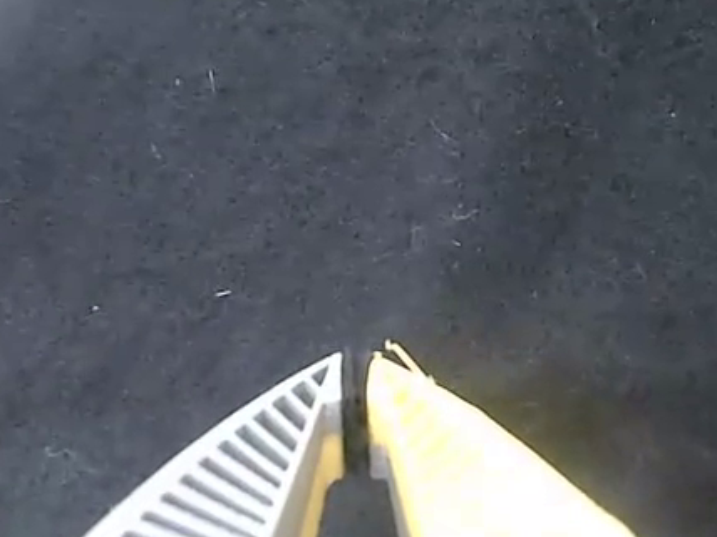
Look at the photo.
The scene depth at point (x=91, y=280) is 165 mm.
The distance from point (x=657, y=348) to point (x=141, y=311) is 109 mm.
Weighing point (x=24, y=395) against point (x=384, y=377) for camera distance, the nearer is point (x=384, y=377).
Point (x=237, y=62) has a depth from the camera of 175 mm.
